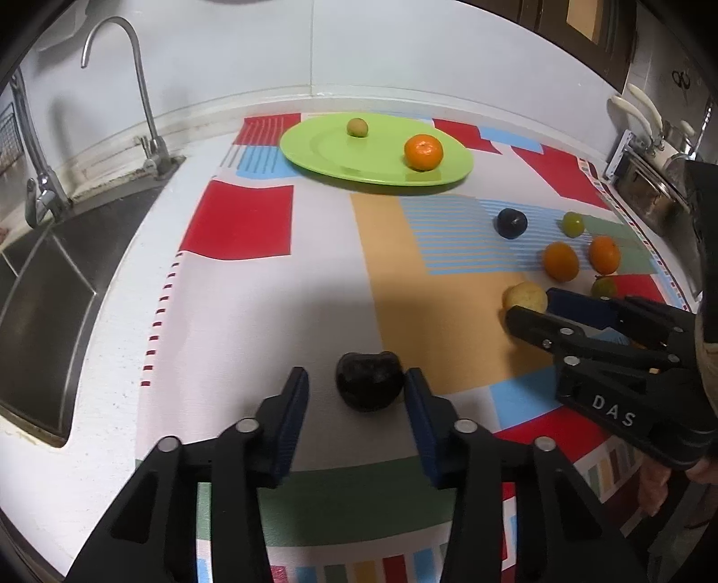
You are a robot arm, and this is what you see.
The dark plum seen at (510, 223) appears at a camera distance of 198 millimetres.
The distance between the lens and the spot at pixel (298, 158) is 234 millimetres.
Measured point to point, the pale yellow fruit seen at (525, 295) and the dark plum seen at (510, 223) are 83 millimetres apart.
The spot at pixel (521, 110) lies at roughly 346 millimetres from the camera.
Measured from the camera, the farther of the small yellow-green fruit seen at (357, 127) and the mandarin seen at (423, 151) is the small yellow-green fruit.
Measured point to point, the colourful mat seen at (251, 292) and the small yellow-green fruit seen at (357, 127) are 256 millimetres apart.
